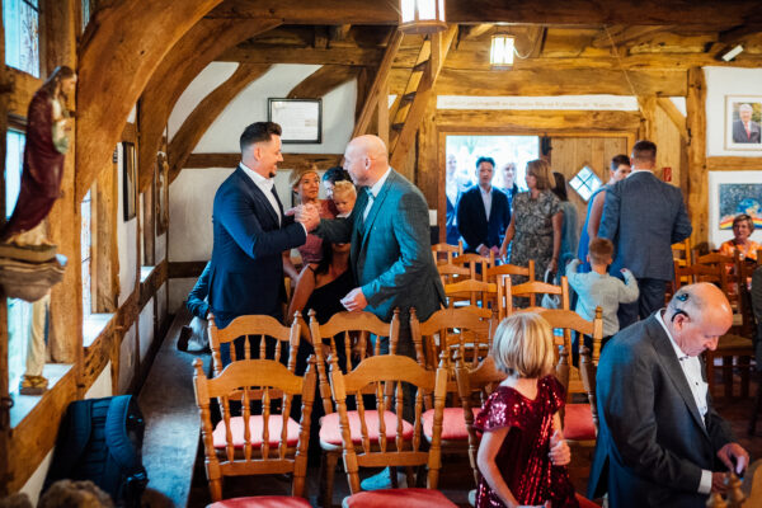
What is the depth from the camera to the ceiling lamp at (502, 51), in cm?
838.3
